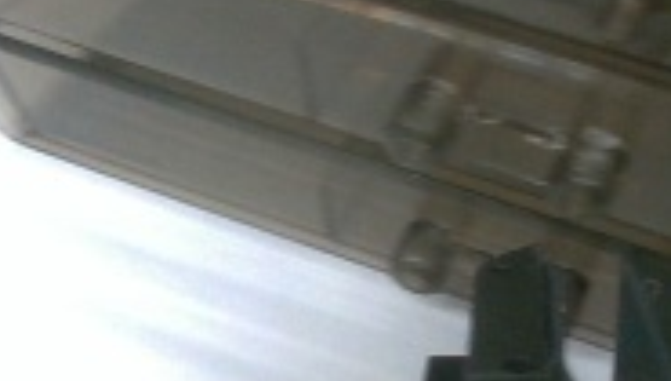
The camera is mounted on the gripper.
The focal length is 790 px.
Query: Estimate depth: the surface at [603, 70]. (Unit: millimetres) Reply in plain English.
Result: It's 101 mm away.
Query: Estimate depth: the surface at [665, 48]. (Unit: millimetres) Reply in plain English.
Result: It's 94 mm away.
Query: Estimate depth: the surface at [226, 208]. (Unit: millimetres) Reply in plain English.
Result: It's 176 mm away.
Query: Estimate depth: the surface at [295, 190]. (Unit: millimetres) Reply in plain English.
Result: It's 159 mm away.
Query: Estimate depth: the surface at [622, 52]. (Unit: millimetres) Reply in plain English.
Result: It's 98 mm away.
